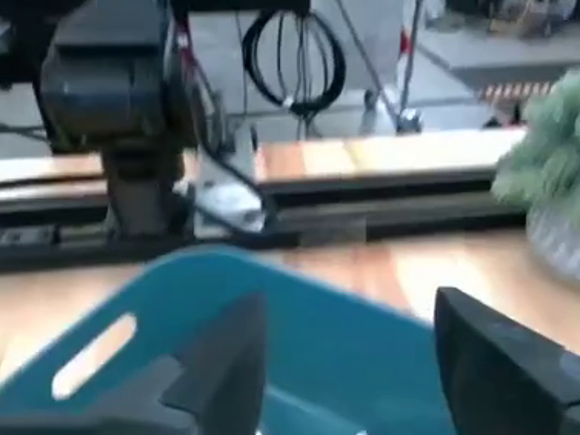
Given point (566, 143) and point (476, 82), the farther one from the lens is point (476, 82).
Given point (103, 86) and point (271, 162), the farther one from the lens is point (271, 162).
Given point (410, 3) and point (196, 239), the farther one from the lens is point (410, 3).
